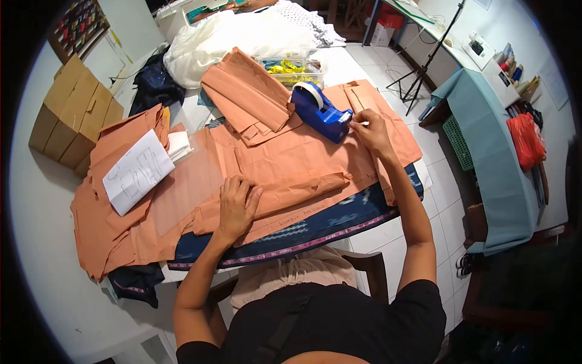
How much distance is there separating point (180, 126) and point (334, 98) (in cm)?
46.2

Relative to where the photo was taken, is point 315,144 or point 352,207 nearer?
point 352,207

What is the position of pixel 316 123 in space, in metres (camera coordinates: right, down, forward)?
(0.050, -0.142, 0.437)

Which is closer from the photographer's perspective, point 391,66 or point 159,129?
point 159,129

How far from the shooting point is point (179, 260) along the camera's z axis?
35.7 centimetres

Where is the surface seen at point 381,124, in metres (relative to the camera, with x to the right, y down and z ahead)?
(0.177, -0.119, 0.340)

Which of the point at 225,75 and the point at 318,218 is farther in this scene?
the point at 225,75

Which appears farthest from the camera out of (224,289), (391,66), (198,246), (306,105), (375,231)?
(391,66)

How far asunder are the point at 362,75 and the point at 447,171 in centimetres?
135.8

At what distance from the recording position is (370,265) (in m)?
0.50

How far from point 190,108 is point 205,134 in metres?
0.14

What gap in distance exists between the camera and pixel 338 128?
0.41m

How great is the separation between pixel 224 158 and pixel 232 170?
0.137ft

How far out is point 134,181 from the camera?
33.6 centimetres

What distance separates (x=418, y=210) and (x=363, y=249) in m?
0.84

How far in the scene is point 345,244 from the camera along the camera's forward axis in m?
1.08

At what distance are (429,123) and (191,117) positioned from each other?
170.6 cm

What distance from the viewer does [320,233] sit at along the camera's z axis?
0.38m

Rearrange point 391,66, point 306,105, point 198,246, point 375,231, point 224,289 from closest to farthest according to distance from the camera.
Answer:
point 198,246
point 306,105
point 224,289
point 375,231
point 391,66

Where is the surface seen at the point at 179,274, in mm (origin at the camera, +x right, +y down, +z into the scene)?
(-287, 228, 354)

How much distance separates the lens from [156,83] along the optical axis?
44.8cm

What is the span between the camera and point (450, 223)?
1121 mm

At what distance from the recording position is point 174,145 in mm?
426
